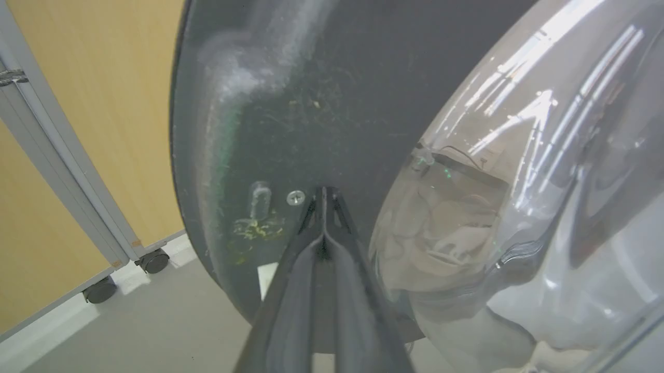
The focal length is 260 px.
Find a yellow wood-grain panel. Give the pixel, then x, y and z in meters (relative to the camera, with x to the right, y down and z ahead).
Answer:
[78,103], at (-0.469, -0.145, 0.448)

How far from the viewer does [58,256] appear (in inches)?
20.91

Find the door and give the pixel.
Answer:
[290,103]

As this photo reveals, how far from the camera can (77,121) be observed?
45.9 cm

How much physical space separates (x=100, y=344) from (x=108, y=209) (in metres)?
0.30

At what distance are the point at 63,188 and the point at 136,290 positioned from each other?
1.007ft

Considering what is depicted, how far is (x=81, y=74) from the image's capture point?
0.43m

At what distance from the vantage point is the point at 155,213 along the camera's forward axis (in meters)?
0.65

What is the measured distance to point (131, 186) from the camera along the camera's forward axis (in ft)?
1.91

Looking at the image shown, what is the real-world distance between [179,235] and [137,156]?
0.27 m

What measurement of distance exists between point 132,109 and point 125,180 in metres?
0.17

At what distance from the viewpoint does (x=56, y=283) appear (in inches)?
21.58

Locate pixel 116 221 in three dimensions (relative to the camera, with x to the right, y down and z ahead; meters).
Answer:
(-0.512, 0.097, 0.593)

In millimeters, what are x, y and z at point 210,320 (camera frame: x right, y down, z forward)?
(-273, 322, 573)

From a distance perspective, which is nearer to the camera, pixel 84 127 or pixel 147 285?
pixel 84 127

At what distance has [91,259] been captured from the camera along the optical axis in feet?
1.93

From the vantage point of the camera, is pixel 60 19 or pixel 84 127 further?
pixel 84 127

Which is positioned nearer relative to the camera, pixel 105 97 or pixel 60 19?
pixel 60 19

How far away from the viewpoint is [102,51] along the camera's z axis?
17.17 inches
